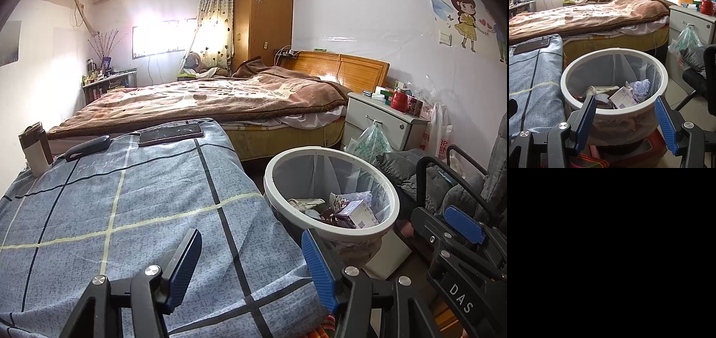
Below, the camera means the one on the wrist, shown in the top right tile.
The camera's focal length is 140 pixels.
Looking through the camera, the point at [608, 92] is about 36.1 cm away.
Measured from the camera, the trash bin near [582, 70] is 36.5 cm away.
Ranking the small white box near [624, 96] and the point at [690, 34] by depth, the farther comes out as the point at [690, 34].
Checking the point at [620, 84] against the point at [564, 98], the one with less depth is the point at [564, 98].
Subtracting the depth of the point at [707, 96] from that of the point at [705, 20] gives 21.8 cm.
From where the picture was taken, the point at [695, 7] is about 68.4 cm away.
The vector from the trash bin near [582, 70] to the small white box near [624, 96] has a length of 16.3 cm.
